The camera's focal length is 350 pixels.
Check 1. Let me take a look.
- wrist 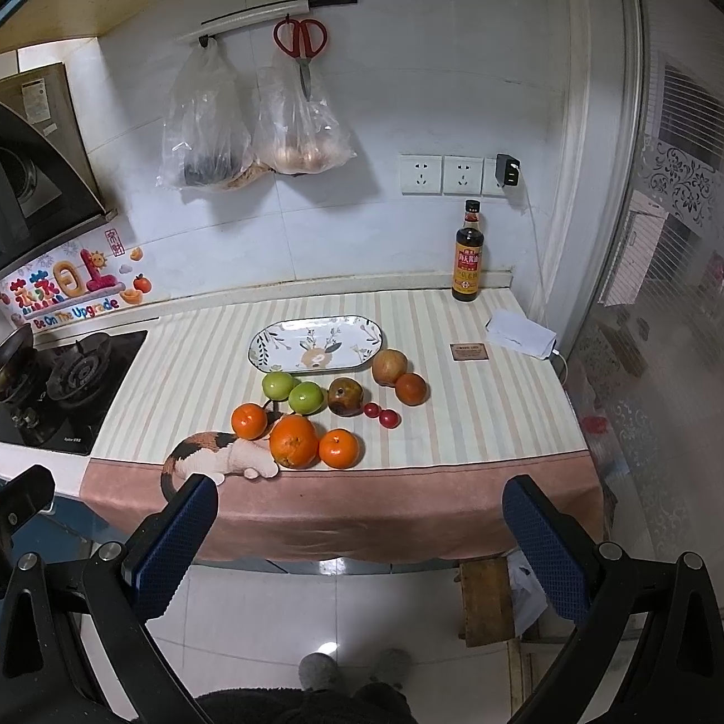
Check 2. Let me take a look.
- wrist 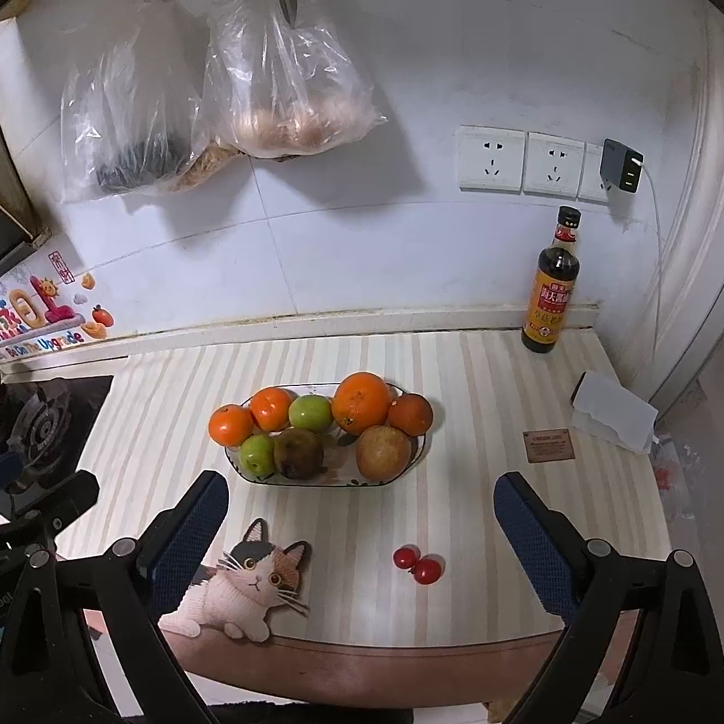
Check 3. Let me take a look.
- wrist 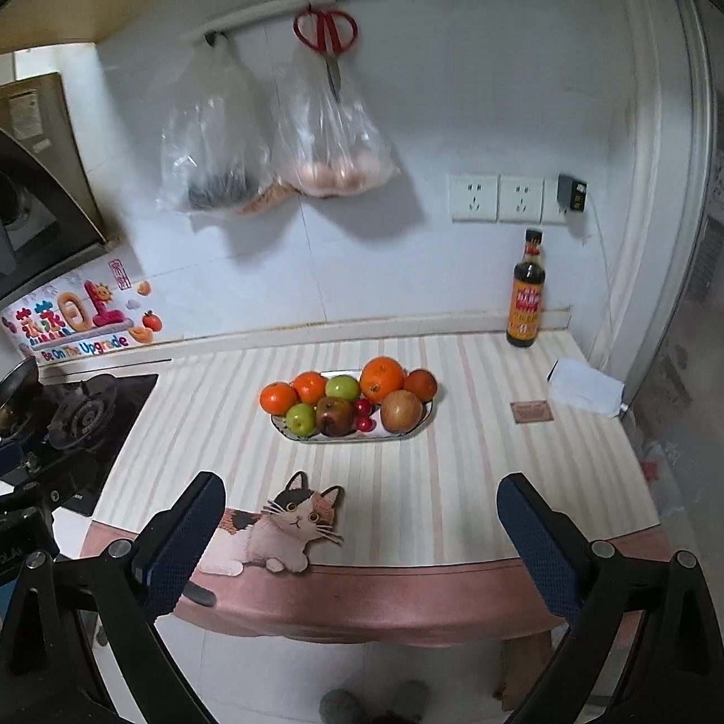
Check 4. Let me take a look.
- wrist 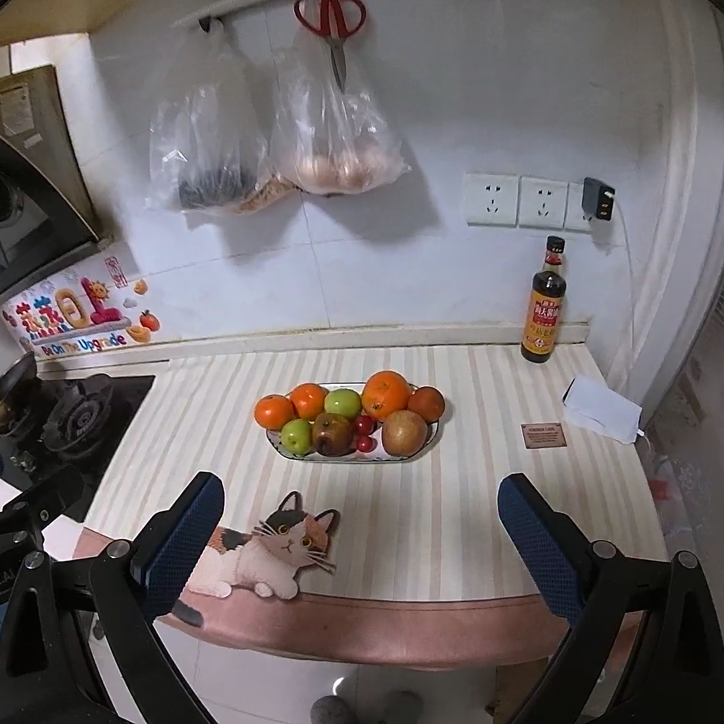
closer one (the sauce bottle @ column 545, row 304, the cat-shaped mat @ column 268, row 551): the cat-shaped mat
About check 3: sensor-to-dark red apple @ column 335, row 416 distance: 51.9 centimetres
